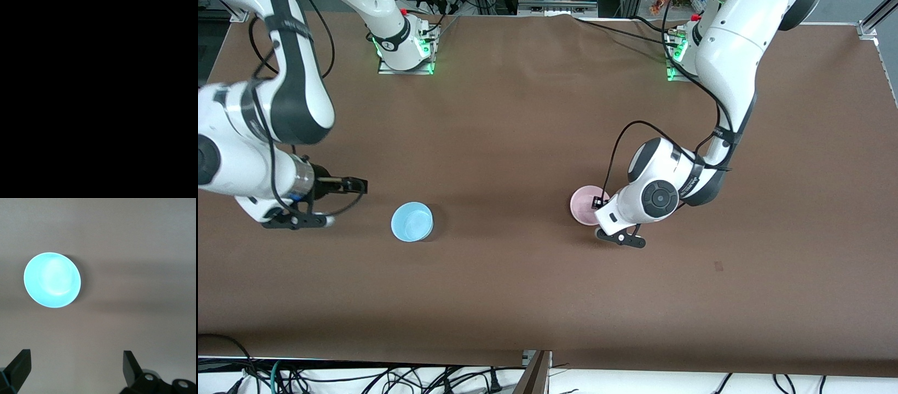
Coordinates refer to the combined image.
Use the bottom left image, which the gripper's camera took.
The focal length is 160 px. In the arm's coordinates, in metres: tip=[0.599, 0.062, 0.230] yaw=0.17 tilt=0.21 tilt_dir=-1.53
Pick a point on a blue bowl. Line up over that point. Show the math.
Blue bowl: at (52, 279)
Going straight down, the gripper lands at: (85, 290)
Gap right in the picture ≈ -0.078 m
Gap up in the picture ≈ 0.030 m
Picture right, in the arm's axes = (cos(yaw), sin(yaw)) = (cos(0.17), sin(0.17)) = (0.986, 0.169)
Picture up, in the arm's axes = (-sin(yaw), cos(yaw)) = (-0.169, 0.986)
Move = gap right × picture right + gap up × picture up = -0.078 × (0.986, 0.169) + 0.030 × (-0.169, 0.986) = (-0.082, 0.016) m
Goal = tip + move = (0.599, 0.062) + (-0.082, 0.016) = (0.517, 0.078) m
Distance to move = √((-0.082)² + 0.016²) = 0.084 m
Lined up to begin with (within 0.02 m)? 0.084 ≥ 0.02, so no
